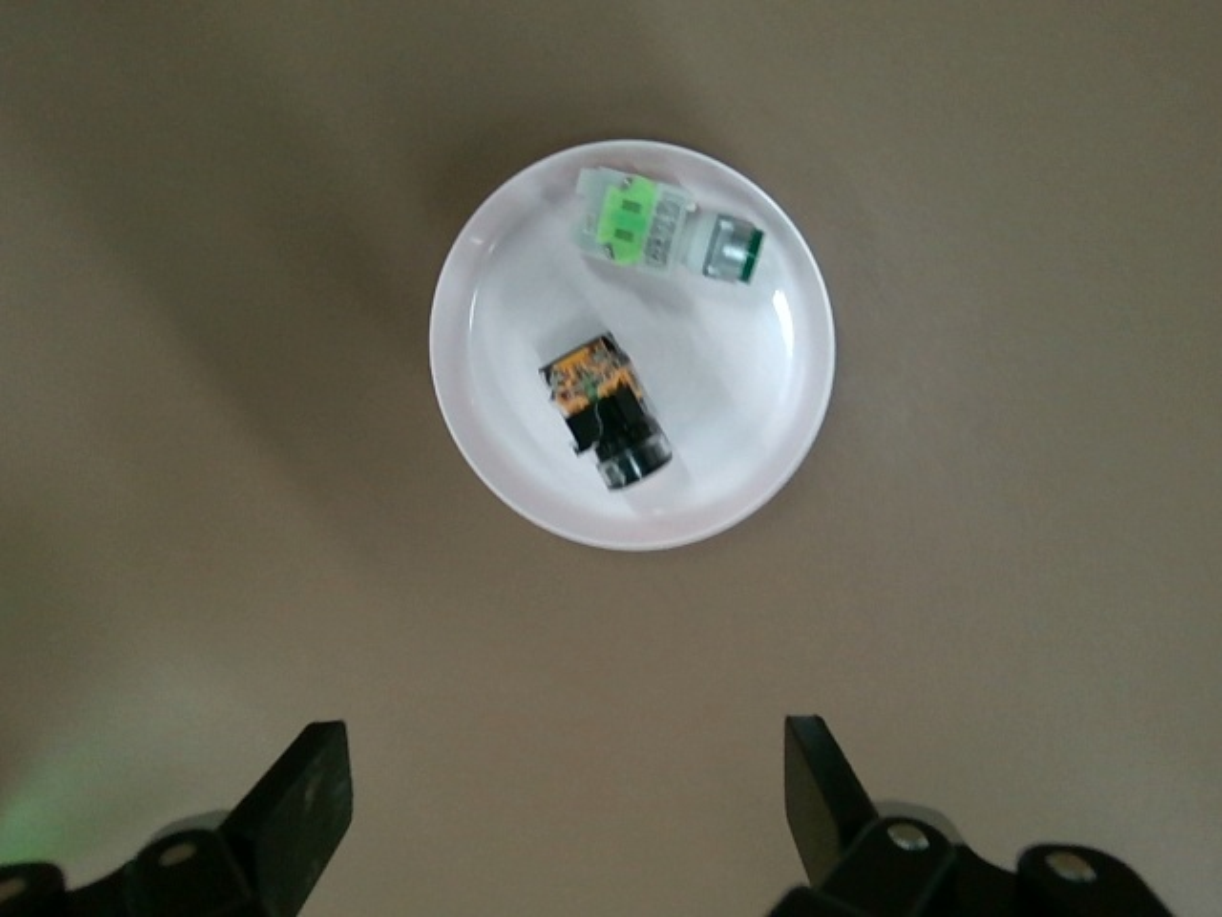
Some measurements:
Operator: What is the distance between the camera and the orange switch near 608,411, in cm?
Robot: Its depth is about 32.9 cm.
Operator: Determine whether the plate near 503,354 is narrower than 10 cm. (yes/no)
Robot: no
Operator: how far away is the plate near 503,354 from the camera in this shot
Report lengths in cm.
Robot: 35.6 cm, roughly.
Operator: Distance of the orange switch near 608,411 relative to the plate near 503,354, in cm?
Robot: Straight line: 6.5 cm.
